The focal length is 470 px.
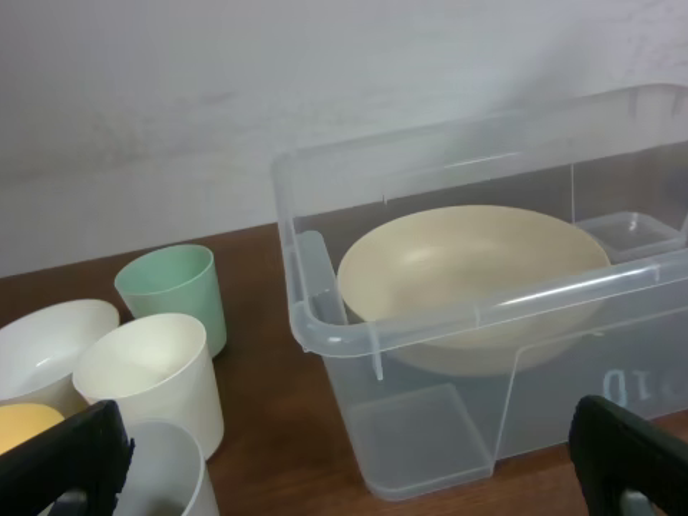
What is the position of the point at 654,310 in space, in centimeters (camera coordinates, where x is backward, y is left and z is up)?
(-22.2, -15.2, -2.6)

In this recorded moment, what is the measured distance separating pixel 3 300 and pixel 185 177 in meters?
0.26

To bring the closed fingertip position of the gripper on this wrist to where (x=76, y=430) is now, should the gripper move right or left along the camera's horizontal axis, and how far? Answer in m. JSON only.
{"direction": "left", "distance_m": 0.047}

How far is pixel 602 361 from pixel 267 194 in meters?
0.47

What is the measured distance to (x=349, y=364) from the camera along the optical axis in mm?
198

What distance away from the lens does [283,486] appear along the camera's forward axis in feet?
0.94

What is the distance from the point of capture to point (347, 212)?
0.44 meters

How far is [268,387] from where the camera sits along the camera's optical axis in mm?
364

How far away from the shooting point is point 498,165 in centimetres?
44.2

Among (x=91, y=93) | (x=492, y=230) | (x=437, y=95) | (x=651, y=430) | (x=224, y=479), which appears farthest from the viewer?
(x=437, y=95)

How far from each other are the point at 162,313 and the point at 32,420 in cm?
10.4

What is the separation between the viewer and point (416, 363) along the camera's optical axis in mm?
204

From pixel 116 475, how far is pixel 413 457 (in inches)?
7.34

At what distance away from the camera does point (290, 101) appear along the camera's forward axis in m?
0.57

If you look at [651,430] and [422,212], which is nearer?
[651,430]

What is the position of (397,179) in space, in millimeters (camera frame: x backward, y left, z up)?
(-430, -50, 72)

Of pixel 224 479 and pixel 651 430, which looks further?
pixel 224 479

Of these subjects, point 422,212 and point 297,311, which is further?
point 422,212

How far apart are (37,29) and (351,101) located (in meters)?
0.35

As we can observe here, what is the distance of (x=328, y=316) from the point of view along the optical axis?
0.677ft

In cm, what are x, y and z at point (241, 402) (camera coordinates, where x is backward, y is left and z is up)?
(-35.4, 7.8, -10.9)

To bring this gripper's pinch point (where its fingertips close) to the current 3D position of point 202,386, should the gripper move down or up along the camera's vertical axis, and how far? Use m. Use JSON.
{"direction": "down", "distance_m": 0.044}

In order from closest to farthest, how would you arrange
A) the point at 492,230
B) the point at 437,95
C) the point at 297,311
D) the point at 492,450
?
the point at 297,311 → the point at 492,450 → the point at 492,230 → the point at 437,95

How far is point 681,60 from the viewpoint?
0.62 metres

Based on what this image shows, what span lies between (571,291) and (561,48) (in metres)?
0.52

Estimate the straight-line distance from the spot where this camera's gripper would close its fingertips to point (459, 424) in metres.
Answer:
0.16

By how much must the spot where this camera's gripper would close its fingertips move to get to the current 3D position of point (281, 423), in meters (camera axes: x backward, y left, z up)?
(-0.234, 0.045, -0.083)
